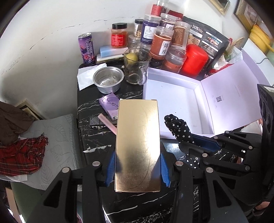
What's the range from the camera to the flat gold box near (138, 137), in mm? Maybe 101 mm.
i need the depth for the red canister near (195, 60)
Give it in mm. That's 316 mm.
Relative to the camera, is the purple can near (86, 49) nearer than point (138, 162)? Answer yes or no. No.
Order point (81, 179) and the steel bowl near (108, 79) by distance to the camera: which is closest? Point (81, 179) is nearer the lens.
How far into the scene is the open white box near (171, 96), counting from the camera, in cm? Estimated at 35.7 cm.
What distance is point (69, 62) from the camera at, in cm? It's about 37.0 cm away.
